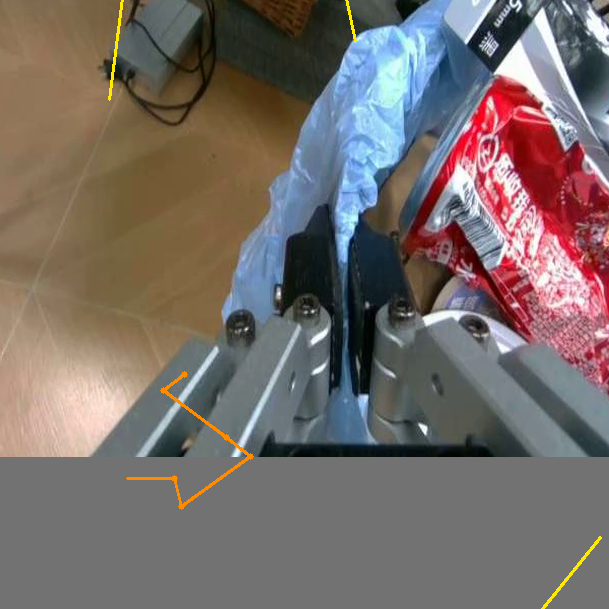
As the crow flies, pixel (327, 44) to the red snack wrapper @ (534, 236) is 98 centimeters.
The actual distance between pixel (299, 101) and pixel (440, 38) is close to 94 centimeters.
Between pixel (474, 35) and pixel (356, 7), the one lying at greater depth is pixel (356, 7).
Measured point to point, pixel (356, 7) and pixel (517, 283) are 116 centimeters apart.
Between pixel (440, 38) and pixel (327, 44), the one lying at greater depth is pixel (327, 44).
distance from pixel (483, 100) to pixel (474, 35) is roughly 2 centimeters
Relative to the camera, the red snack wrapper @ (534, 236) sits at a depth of 10 centimeters.
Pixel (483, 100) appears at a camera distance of 9 centimeters.
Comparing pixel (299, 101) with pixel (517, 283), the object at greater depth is pixel (299, 101).
